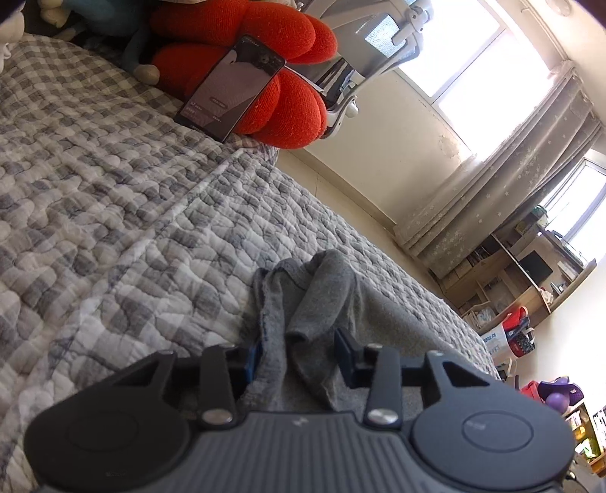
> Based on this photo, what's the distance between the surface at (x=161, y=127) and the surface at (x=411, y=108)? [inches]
86.4in
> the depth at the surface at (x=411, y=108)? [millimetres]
1856mm
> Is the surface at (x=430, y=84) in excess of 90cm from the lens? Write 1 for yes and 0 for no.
1
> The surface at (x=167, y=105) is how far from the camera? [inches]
12.3in
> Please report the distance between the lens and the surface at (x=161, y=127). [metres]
0.268m
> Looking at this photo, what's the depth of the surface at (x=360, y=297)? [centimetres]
20.6cm
